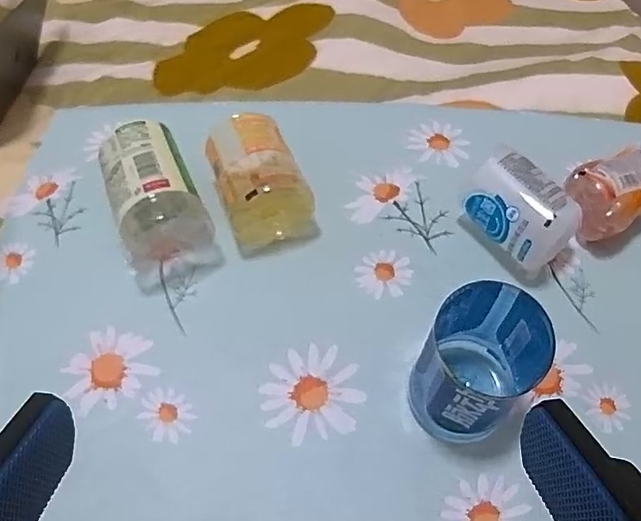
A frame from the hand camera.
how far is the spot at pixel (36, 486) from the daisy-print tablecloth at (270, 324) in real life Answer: They're about 26.3 centimeters apart.
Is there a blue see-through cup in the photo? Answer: Yes, there is
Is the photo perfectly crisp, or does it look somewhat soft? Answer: Somewhat soft
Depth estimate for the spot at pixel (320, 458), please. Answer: Roughly 30.0 centimeters.
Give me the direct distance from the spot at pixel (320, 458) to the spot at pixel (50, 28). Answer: 96.4 centimeters
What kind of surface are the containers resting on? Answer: They are on a light blue surface printed with white and orange daisies.
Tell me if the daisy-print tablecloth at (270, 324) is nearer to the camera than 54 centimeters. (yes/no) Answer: Yes
